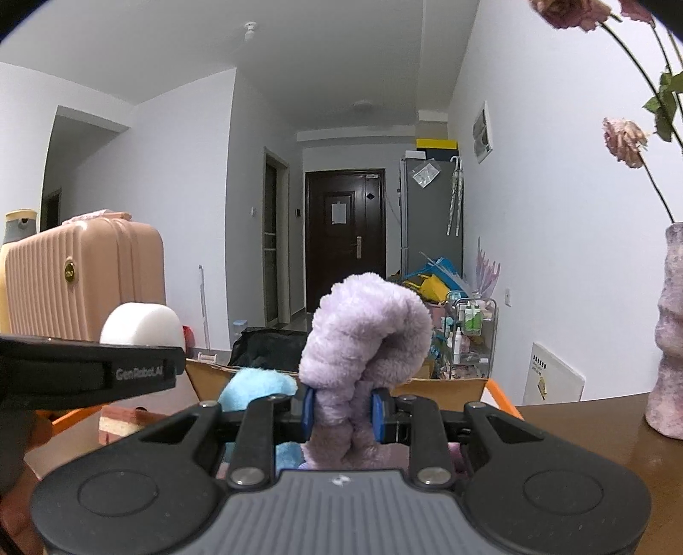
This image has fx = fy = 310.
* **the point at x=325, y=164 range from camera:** 435.9 centimetres
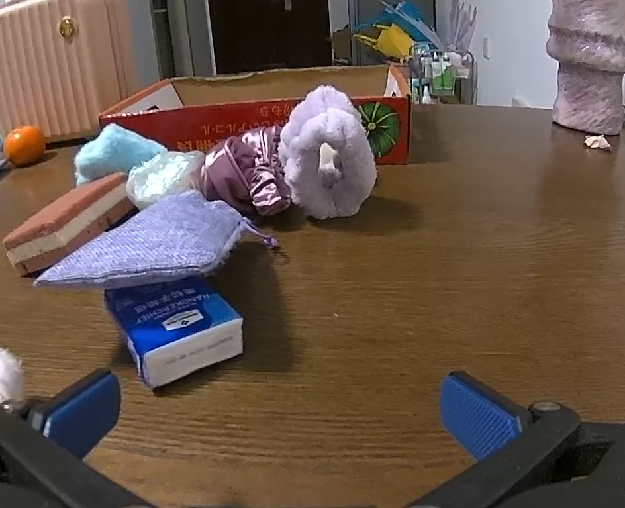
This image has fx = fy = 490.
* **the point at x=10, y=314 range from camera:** 28.9 centimetres
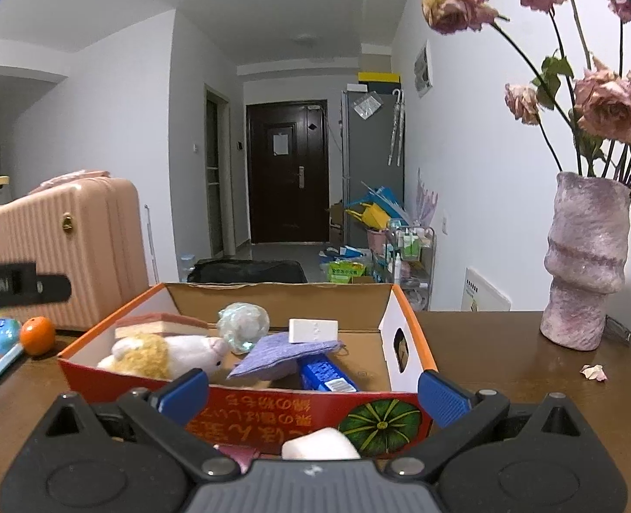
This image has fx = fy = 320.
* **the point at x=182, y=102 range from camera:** 258.6 centimetres
